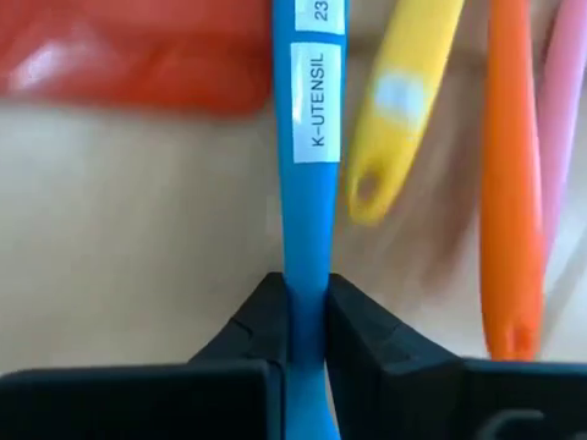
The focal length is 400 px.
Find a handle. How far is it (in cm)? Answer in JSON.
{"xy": [513, 240], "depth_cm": 9.3}
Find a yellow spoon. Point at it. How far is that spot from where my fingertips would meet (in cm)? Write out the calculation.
Where the fingertips would meet: at (305, 293), depth ≈ 11.0 cm
Yellow spoon: at (406, 78), depth ≈ 9.0 cm
Ahead = object depth - fingertip depth = 9.0 - 11.0 = -2.0 cm
Right of the fingertips ≈ 2.1 cm
Down from the fingertips ≈ -5.2 cm
Distance = √(ahead² + right² + down²) = √((-2.0)² + 2.1² + (-5.2)²) = 6.0 cm
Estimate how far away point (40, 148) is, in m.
0.094
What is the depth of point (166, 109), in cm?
9.8
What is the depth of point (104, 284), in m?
0.101
